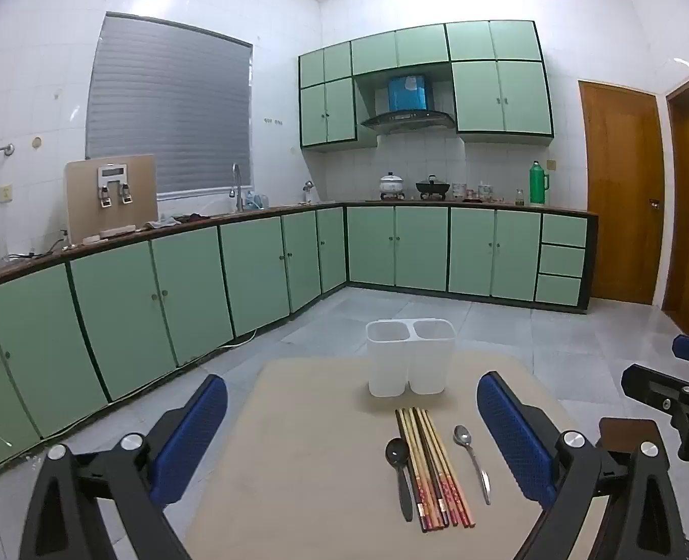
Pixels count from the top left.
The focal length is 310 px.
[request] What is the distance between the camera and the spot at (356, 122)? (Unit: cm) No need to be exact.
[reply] 255 centimeters.
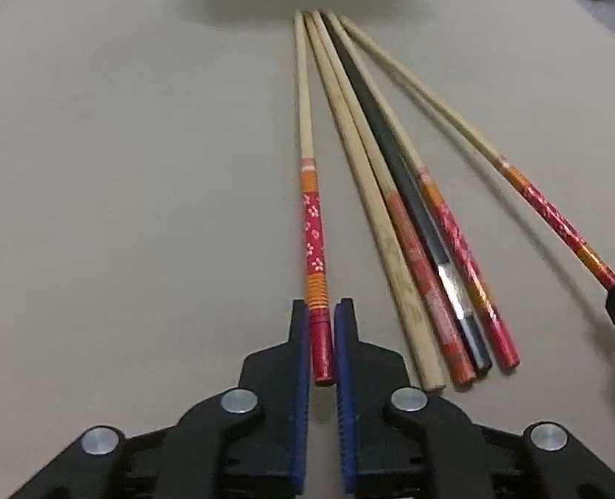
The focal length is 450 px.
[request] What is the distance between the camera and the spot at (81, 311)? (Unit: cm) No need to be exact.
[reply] 14 centimeters.
